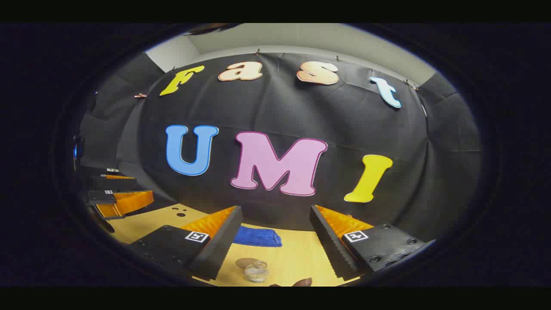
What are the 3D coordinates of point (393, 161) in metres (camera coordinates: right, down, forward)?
(0.660, 0.017, 0.563)

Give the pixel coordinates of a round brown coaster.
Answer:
(245, 262)

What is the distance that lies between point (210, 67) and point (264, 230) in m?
1.13

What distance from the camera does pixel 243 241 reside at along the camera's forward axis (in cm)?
53.4

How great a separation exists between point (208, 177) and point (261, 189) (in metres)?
0.28

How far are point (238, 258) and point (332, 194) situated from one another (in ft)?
1.76

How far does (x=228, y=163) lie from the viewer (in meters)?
0.62

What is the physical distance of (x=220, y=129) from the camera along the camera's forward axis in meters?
0.60

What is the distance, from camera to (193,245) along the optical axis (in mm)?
56

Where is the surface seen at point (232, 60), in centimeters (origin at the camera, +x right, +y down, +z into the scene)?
(-28.4, -71.9, 63.7)

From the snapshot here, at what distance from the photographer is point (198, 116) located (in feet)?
1.97

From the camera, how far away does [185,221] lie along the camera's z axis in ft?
1.84

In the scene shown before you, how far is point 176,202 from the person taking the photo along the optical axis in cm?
60.1

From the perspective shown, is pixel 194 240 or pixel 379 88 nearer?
pixel 194 240

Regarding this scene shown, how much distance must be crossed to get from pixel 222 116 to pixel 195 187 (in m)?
0.44

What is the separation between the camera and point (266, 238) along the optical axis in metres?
0.60

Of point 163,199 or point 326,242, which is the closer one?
point 326,242

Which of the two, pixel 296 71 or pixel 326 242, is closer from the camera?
pixel 326 242
